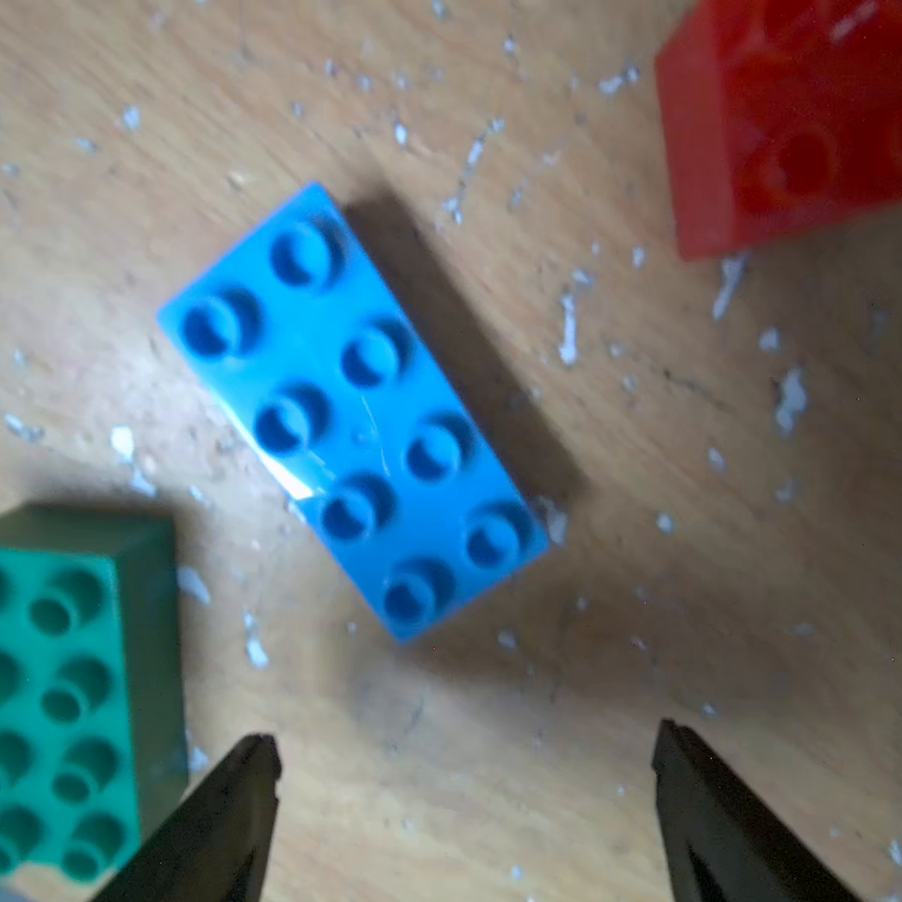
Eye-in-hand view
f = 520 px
left or right the red lego brick at <809, 105> ... Right
the light blue brick at <291, 328> sideways correction ... 2.5 centimeters to the left
the red lego brick at <809, 105> z-depth ... 7.2 centimeters
Tool tip up/down in camera frame to the red lego brick at <809, 105> ... Up
